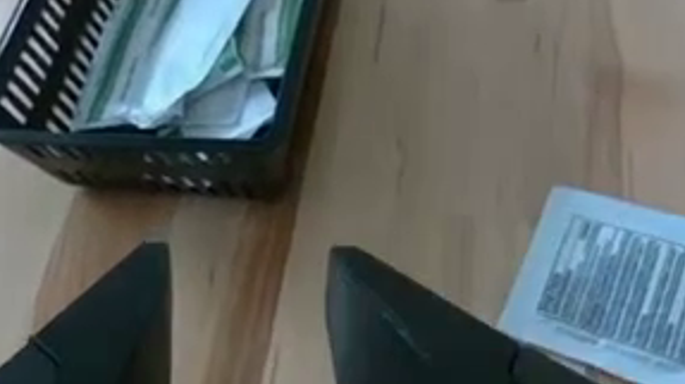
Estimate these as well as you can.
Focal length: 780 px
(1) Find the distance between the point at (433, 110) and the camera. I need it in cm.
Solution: 27.1 centimeters
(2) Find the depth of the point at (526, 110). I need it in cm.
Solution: 26.5 centimeters
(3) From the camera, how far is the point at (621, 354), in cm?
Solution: 21.8 centimeters
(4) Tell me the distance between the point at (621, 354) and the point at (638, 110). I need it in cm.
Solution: 8.0 centimeters
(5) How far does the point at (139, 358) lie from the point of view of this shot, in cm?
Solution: 7.5 centimeters
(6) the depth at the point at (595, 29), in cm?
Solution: 27.9 centimeters
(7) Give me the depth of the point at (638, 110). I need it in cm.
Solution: 25.8 centimeters
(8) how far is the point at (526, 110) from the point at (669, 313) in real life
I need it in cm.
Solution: 7.6 centimeters
